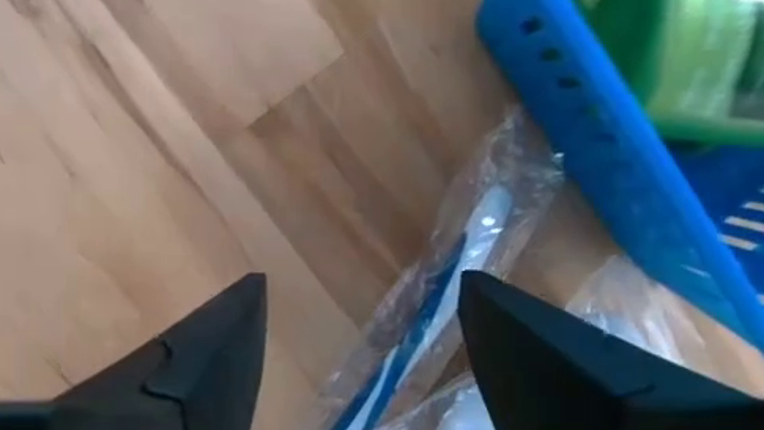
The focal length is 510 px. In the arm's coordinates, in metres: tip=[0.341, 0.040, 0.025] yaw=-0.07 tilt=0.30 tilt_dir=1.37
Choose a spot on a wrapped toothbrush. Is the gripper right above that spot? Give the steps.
Wrapped toothbrush: pixel (416, 334)
Spot straight below the gripper: (356, 262)
Error right in the image ≈ 0.017 m
Error up in the image ≈ -0.021 m
Image right, in the arm's axes = (cos(yaw), sin(yaw)) = (cos(-0.07), sin(-0.07)) = (0.998, -0.070)
Image up, in the arm's axes = (-sin(yaw), cos(yaw)) = (0.070, 0.998)
Move = error right × image right + error up × image up = 0.017 × (0.998, -0.070) + (-0.021) × (0.070, 0.998) = (0.015, -0.022) m
Target = tip + move = (0.341, 0.040) + (0.015, -0.022) = (0.356, 0.018) m
Distance to move = √(0.015² + (-0.022)²) = 0.027 m
Lined up (within 0.02 m)? 0.027 ≥ 0.02, so no
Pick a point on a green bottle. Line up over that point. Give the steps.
Green bottle: pixel (723, 29)
Spot straight below the gripper: (356, 262)
Error right in the image ≈ 0.062 m
Error up in the image ≈ 0.050 m
Image right, in the arm's axes = (cos(yaw), sin(yaw)) = (cos(-0.07), sin(-0.07)) = (0.998, -0.070)
Image up, in the arm's axes = (-sin(yaw), cos(yaw)) = (0.070, 0.998)
Move = error right × image right + error up × image up = 0.062 × (0.998, -0.070) + 0.050 × (0.070, 0.998) = (0.065, 0.046) m
Target = tip + move = (0.341, 0.040) + (0.065, 0.046) = (0.406, 0.086) m
Distance to move = √(0.065² + 0.046²) = 0.080 m
Already lined up (within 0.02 m)? 0.080 ≥ 0.02, so no
